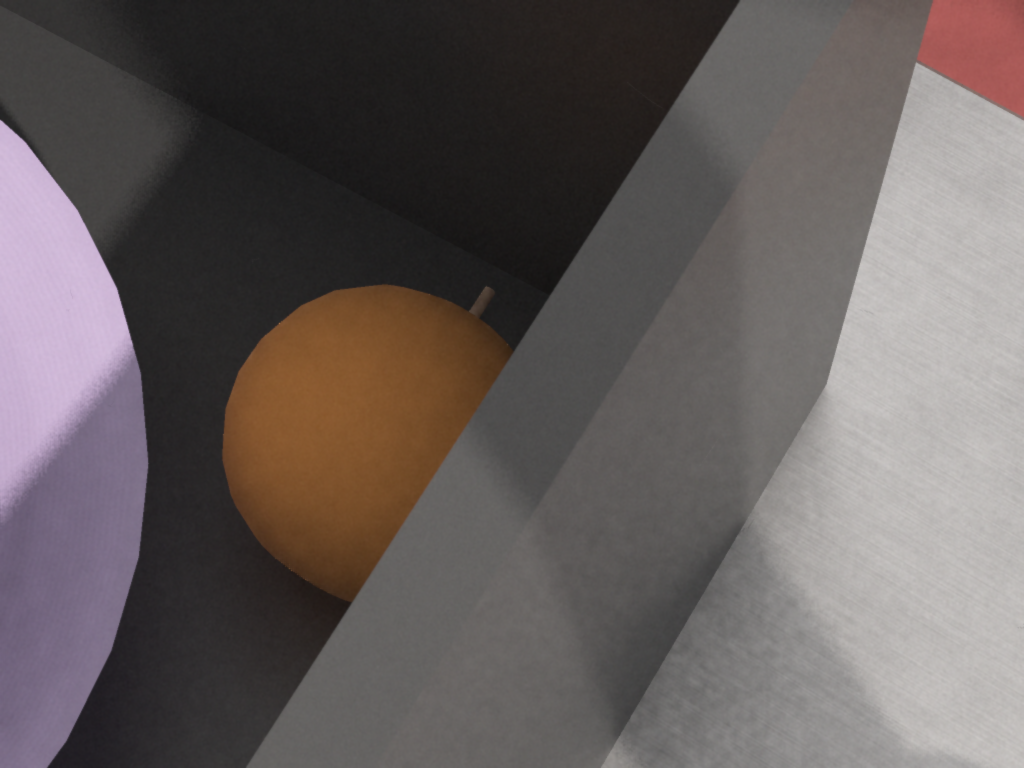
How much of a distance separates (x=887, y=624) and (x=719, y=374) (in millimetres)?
152

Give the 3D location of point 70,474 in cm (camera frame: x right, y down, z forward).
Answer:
(-8.4, 1.7, 50.7)

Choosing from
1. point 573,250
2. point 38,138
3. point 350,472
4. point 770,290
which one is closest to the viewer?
point 770,290

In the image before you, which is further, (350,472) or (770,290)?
(350,472)

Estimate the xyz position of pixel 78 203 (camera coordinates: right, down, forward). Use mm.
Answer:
(-98, -41, 600)

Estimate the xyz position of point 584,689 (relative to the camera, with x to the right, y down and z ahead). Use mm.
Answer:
(13, 54, 466)

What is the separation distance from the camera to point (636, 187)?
1.170 feet

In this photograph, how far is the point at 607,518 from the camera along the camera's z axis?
1.296 ft

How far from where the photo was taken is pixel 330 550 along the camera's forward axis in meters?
0.516

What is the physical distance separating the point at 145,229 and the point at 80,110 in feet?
0.115

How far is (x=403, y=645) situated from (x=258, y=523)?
199 mm

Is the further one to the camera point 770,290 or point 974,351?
point 974,351

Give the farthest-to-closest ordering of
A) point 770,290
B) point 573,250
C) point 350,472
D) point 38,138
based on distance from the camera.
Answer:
point 38,138
point 573,250
point 350,472
point 770,290

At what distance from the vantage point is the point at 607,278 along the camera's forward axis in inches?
13.82

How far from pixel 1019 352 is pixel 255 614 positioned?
178 mm

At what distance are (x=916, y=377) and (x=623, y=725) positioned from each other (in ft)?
0.343

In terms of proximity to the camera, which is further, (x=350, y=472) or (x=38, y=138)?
(x=38, y=138)

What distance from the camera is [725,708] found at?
55.6cm

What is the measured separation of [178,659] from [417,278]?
10.2 centimetres

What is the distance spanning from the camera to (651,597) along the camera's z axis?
0.489 m

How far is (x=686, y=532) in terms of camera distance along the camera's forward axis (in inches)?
19.25

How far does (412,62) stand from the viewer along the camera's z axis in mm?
531

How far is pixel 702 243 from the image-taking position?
354 millimetres
